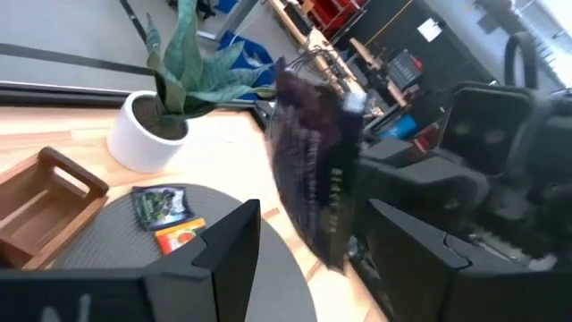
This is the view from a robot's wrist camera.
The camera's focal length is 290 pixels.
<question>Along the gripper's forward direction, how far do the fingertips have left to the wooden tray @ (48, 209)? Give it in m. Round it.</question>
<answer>0.17 meters</answer>
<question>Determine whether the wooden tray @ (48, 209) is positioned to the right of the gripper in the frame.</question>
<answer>no</answer>
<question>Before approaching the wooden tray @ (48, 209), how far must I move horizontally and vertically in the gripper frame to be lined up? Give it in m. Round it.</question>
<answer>0.26 meters to the left and 0.09 meters down</answer>
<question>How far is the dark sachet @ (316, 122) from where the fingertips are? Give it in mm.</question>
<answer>42 millimeters</answer>
